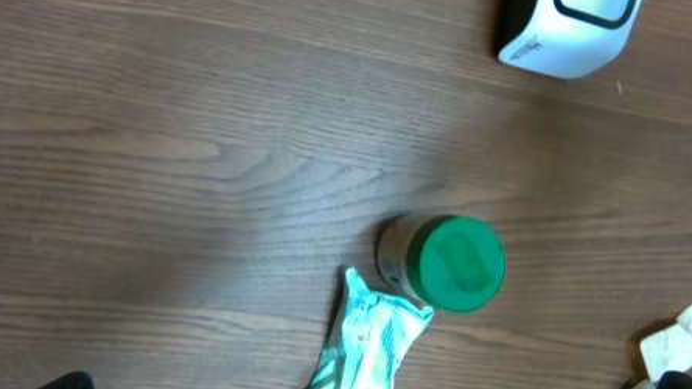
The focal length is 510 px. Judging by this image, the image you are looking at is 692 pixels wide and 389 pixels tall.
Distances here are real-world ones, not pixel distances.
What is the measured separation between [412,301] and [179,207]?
190 millimetres

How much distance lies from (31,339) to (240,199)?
0.172m

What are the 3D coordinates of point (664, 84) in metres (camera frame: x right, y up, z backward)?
(0.312, 0.107, -0.495)

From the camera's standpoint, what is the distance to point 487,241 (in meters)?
0.343

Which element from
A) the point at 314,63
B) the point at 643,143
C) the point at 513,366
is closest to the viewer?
the point at 314,63

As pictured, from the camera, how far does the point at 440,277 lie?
33.3cm

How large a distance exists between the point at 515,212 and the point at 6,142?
39.6 cm

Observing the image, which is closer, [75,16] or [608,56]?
[75,16]

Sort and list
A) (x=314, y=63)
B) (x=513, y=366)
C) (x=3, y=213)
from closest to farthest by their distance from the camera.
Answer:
(x=3, y=213) < (x=314, y=63) < (x=513, y=366)

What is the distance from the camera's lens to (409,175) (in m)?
0.419

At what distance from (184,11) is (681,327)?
520 mm

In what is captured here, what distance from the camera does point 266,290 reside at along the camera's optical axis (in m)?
0.384

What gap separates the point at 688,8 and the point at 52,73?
0.571 meters

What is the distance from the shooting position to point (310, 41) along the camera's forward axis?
39.9 centimetres

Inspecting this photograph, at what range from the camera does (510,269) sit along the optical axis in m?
0.444

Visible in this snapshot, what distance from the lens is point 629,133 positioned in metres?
0.482

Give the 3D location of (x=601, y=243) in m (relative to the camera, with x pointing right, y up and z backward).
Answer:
(0.240, -0.046, -0.471)

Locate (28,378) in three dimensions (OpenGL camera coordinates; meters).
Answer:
(-0.218, -0.127, -0.339)

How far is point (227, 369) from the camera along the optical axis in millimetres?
375

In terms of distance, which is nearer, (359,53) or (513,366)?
(359,53)

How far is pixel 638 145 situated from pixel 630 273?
123 millimetres

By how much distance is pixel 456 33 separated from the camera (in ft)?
1.424

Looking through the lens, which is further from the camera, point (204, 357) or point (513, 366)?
point (513, 366)
